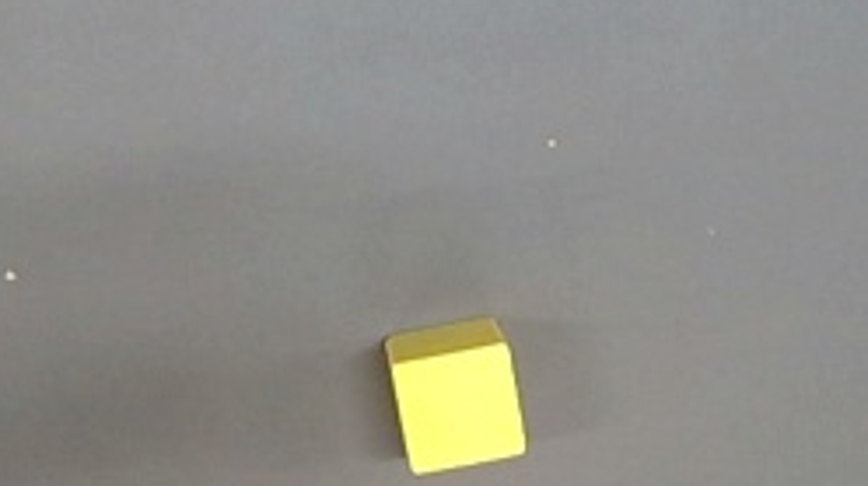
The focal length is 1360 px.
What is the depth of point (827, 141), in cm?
59.7
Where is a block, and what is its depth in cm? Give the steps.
Position in the image: (456, 400)
Opposite edges: (393, 408), (516, 383)
Apparent size = sqrt((516 - 393)**2 + (408 - 383)**2) = 126 px
True size ~ 5.2 cm
Depth = focal length * true size / apparent size = 1360 * 5.2 / 126 = 56.1 cm
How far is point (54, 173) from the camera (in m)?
0.601
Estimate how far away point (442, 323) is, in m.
0.612
